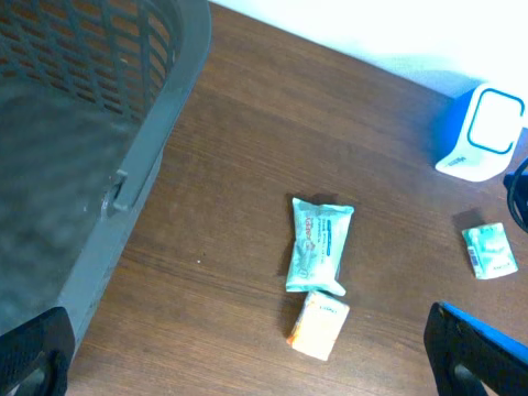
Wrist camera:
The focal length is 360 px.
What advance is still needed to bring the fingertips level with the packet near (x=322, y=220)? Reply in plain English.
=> About 14.1 inches.
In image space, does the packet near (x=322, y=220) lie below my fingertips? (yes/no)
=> No.
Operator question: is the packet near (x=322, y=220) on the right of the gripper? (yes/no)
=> yes
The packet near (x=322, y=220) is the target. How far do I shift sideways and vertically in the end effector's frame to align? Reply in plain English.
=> The gripper should go 3.8 inches to the right and 6.7 inches down.
